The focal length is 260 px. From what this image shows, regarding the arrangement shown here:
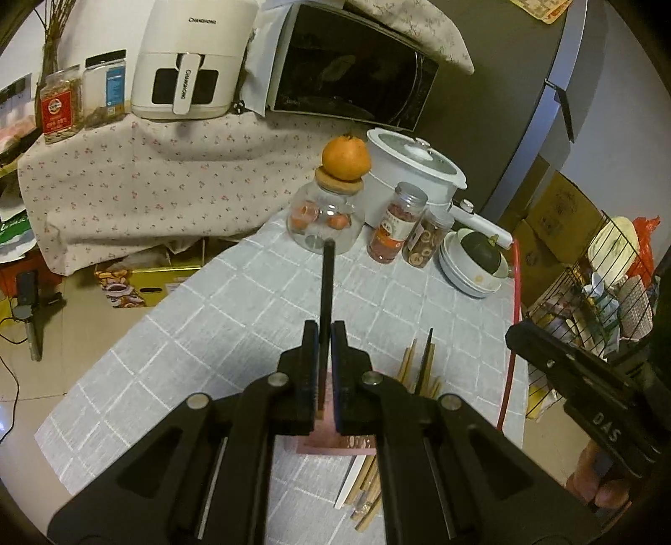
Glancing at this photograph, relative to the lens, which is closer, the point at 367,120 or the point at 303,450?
the point at 303,450

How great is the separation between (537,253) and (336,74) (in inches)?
43.85

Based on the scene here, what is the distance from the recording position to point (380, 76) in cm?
47.0

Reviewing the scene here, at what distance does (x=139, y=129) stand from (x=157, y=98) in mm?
68

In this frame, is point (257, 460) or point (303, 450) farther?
point (303, 450)

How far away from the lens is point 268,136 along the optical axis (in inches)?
19.95

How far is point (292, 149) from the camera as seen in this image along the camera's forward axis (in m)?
0.57

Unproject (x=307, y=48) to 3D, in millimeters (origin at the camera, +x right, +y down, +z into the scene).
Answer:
(-32, -407, 357)

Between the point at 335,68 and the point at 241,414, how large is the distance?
0.57 meters

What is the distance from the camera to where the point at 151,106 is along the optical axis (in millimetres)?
341

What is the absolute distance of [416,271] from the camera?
0.49m

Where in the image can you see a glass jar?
(325, 222)

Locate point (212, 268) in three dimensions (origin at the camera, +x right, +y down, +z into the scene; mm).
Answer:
(-168, 6, 362)

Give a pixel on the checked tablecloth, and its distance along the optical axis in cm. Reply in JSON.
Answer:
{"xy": [210, 315], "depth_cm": 31.0}

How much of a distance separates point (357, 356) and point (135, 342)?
0.30m

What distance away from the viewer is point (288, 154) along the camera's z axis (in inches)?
22.86

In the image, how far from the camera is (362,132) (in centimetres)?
63.0

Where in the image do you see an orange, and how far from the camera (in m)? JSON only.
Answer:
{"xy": [346, 157], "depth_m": 0.362}

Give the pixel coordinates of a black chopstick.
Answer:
(326, 294)

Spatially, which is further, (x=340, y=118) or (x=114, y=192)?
(x=340, y=118)

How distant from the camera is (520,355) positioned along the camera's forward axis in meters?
0.12
